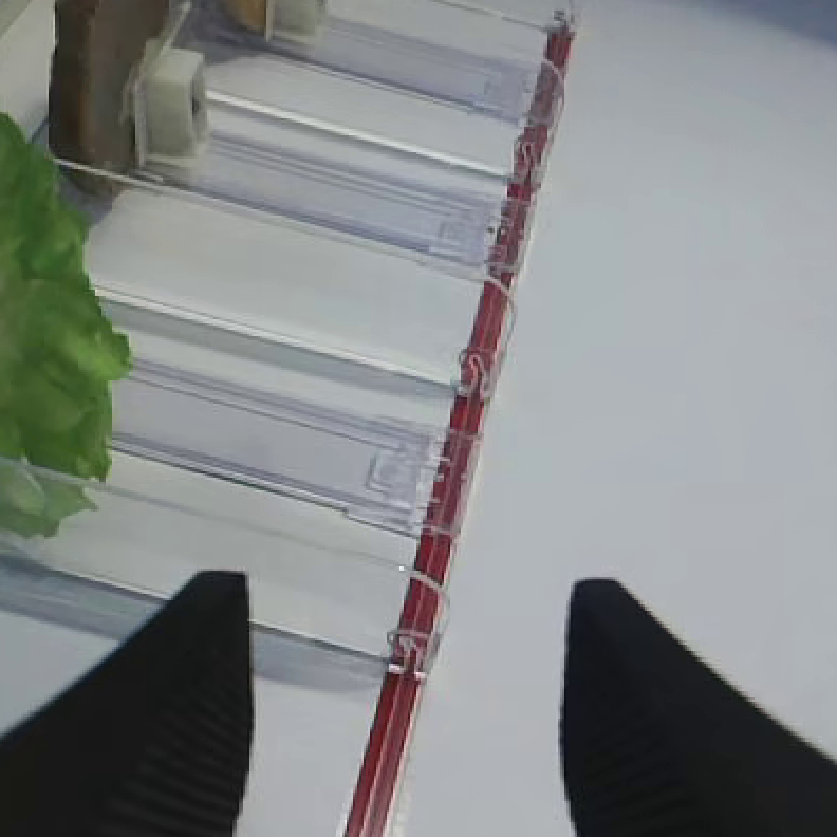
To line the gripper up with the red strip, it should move 0.5 cm to the left and 11.3 cm down.
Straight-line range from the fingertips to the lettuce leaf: 18.2 cm.
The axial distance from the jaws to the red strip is 13.8 cm.
